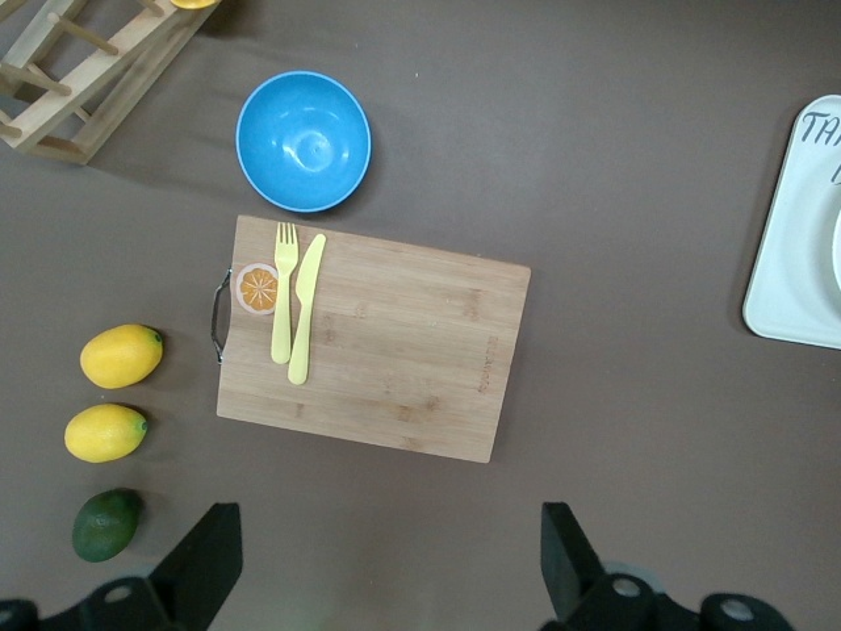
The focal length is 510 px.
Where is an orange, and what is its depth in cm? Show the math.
Location: (255, 288)
Endpoints: (256, 263), (256, 313)
Apparent size = 313 - 263 = 50 px
Physical size: about 5.6 cm
Depth = focal length * physical size / apparent size = 510 * 5.6 / 50 = 57.1 cm
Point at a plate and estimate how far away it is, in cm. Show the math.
Location: (793, 303)
Endpoints: (791, 134), (791, 341)
Apparent size = 341 - 134 = 207 px
Physical size: about 23.3 cm
Depth = focal length * physical size / apparent size = 510 * 23.3 / 207 = 57.4 cm
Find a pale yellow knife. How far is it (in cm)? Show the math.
Location: (308, 275)
Endpoints: (294, 384), (313, 239)
Apparent size = sqrt((313 - 294)^2 + (384 - 239)^2) = 146 px
Physical size: about 16.8 cm
Depth = focal length * physical size / apparent size = 510 * 16.8 / 146 = 58.7 cm
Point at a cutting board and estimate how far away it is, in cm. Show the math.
Location: (415, 325)
Endpoints: (230, 315), (510, 365)
Apparent size = sqrt((510 - 230)^2 + (365 - 315)^2) = 284 px
Physical size: about 32.6 cm
Depth = focal length * physical size / apparent size = 510 * 32.6 / 284 = 58.5 cm
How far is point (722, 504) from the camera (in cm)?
63.2
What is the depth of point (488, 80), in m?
0.546
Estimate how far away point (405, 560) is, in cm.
64.8
